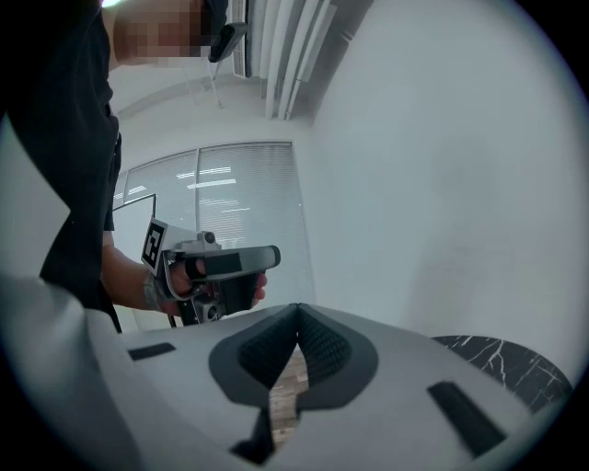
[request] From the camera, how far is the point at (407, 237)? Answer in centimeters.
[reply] Roughly 61.6cm
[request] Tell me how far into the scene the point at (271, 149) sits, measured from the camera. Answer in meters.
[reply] Roughly 1.461m
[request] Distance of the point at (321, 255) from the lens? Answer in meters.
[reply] Roughly 1.445m
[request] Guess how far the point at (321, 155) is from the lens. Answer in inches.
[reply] Roughly 56.8in
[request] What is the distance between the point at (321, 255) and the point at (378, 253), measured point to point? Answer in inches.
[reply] Roughly 26.9in
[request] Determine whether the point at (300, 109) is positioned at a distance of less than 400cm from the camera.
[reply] Yes
